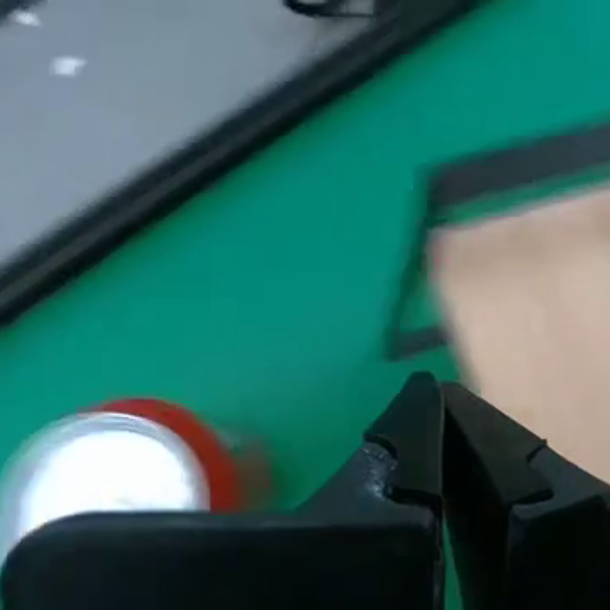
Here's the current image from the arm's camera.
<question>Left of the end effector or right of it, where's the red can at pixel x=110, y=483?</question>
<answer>Looks like left.</answer>
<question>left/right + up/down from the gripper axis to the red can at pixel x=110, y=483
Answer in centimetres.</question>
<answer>It's 7.7 centimetres left and 3.2 centimetres down in the gripper's frame.</answer>
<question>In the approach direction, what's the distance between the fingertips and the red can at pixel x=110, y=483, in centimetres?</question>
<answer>About 1.6 centimetres.</answer>
